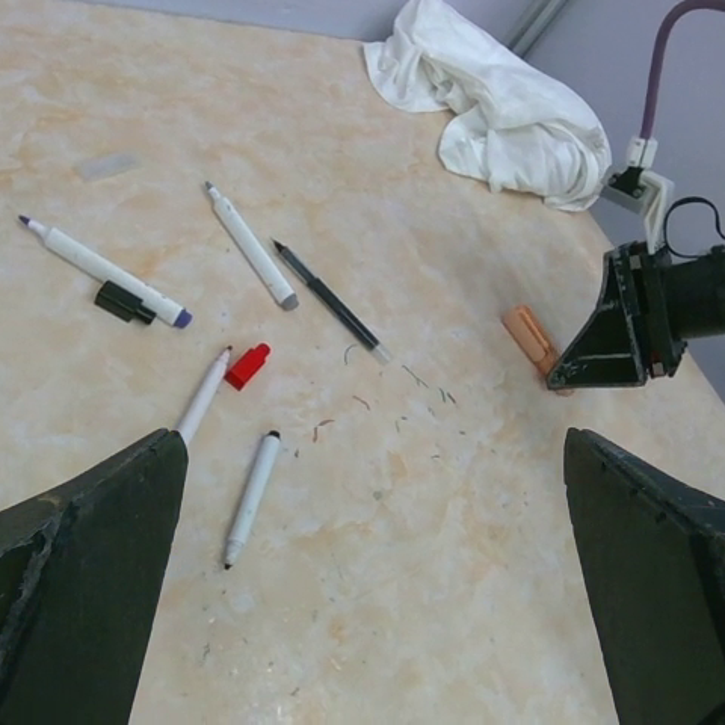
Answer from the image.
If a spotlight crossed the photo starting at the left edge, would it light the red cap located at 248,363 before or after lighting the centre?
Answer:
before
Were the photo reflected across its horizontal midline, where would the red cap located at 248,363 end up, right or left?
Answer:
left
